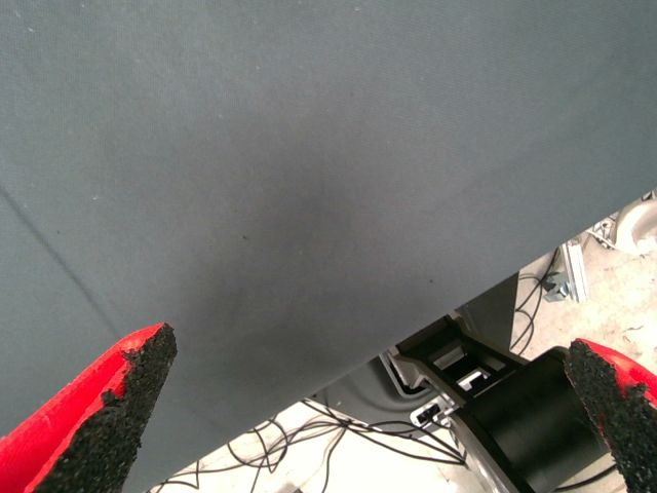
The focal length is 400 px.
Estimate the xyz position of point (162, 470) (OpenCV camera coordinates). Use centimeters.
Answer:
(-8.8, 11.2, 20.1)

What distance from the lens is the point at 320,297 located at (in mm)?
197

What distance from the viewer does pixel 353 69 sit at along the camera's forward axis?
173 millimetres

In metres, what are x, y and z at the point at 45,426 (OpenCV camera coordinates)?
(-0.047, 0.029, 0.064)

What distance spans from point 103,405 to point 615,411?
0.097 metres

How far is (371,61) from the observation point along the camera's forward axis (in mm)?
174

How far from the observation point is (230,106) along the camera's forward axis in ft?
0.540

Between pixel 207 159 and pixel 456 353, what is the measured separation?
70.8cm

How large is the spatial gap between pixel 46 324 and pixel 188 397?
7.0 cm

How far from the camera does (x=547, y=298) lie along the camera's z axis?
1.325 m

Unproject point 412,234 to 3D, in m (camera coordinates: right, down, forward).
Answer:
(0.038, -0.008, 0.201)

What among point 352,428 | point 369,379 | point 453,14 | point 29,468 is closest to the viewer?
point 29,468

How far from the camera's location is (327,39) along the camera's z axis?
16.7 cm

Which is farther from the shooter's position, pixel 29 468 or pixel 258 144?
pixel 258 144

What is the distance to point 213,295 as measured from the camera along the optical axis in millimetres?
183

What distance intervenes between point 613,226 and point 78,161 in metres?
1.424

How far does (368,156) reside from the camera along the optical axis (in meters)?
0.185

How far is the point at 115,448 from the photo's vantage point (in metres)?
0.072

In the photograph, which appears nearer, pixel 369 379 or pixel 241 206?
pixel 241 206

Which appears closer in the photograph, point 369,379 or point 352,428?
point 369,379

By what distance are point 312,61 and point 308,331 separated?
4.90 inches

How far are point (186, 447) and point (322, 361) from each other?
81 millimetres

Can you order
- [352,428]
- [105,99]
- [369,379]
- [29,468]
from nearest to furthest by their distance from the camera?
[29,468], [105,99], [369,379], [352,428]
